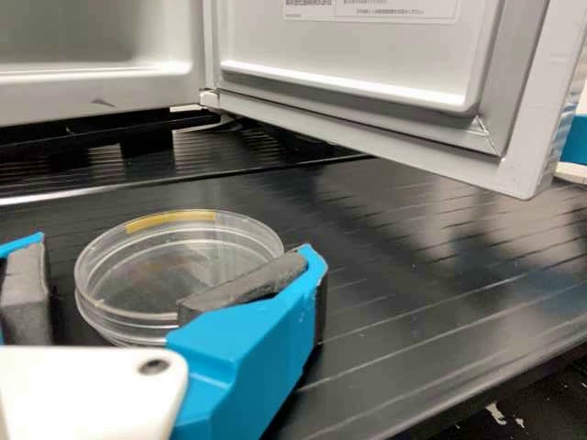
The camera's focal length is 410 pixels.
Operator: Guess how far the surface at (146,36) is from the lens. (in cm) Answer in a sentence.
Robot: The camera is separated from the surface at (146,36) by 46.2 centimeters.
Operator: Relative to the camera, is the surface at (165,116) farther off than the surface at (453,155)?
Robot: yes
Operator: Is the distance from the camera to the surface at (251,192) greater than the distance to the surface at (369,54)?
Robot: yes
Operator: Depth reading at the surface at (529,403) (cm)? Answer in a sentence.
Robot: The surface at (529,403) is at a depth of 35.0 centimeters.
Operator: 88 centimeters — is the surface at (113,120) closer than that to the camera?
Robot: yes
